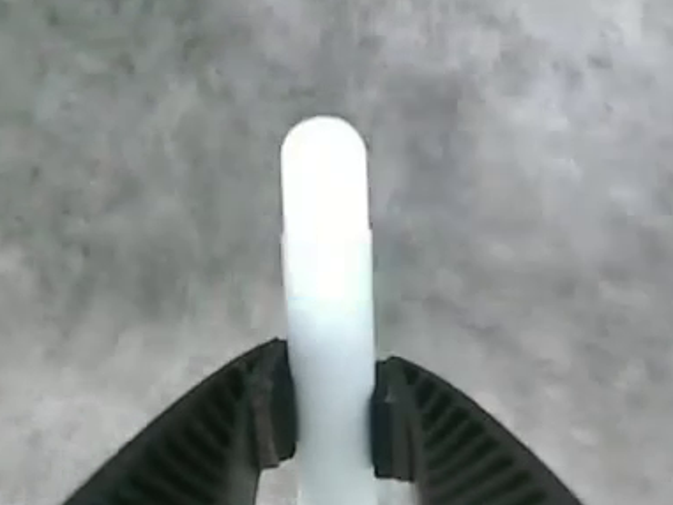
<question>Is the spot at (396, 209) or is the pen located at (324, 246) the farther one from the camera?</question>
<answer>That would be the spot at (396, 209).</answer>
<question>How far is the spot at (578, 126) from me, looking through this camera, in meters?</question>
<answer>That's 0.141 m.</answer>
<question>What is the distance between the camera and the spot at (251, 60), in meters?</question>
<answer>Estimated at 0.137 m.</answer>
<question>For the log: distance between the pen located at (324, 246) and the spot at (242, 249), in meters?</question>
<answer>About 0.036 m.</answer>
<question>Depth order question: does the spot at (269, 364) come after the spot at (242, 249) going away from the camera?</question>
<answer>No</answer>
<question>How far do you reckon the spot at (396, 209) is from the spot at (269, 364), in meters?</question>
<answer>Around 0.041 m, point to point.</answer>
